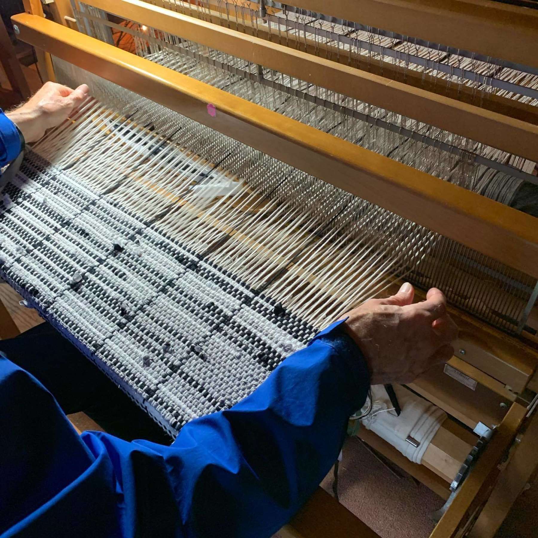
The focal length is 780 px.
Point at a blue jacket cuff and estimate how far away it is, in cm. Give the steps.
Location: (346, 351)
Endpoints: (328, 327), (369, 386)
Apparent span = sqrt((369 - 328)^2 + (386 - 327)^2) = 72 px
True span ≈ 9.9 cm
Depth = focal length * true span / apparent span = 780 * 9.9 / 72 = 107.2 cm
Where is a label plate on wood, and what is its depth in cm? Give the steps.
Location: (460, 376)
Endpoints: (444, 367), (475, 387)
Apparent span = sqrt((475 - 444)^2 + (387 - 367)^2) = 37 px
True span ≈ 6.1 cm
Depth = focal length * true span / apparent span = 780 * 6.1 / 37 = 128.6 cm
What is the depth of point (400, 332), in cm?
111.9
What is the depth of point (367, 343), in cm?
109.6
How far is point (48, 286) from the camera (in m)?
1.270
